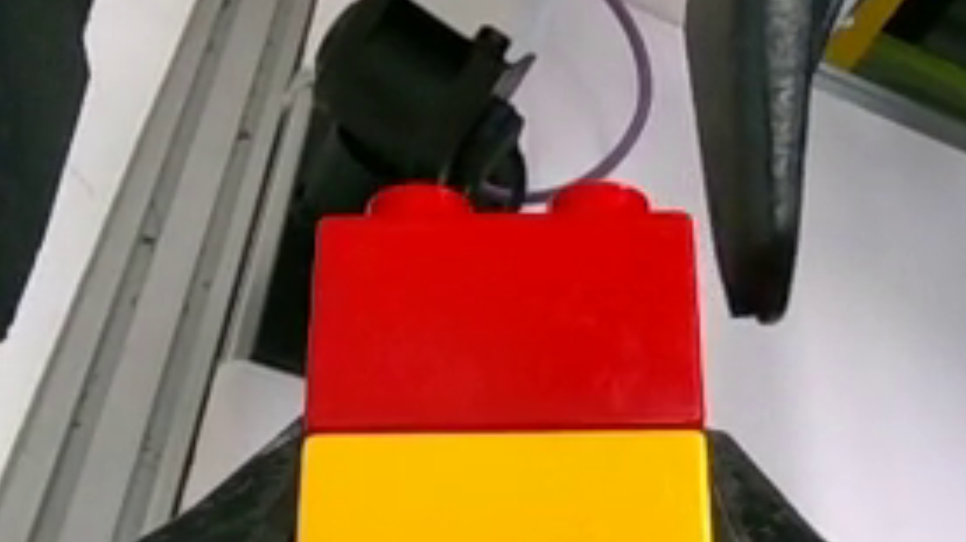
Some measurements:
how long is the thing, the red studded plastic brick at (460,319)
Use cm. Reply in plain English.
About 3.2 centimetres, I think.

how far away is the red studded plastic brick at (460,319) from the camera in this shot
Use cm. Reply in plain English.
Depth: 11.6 centimetres.

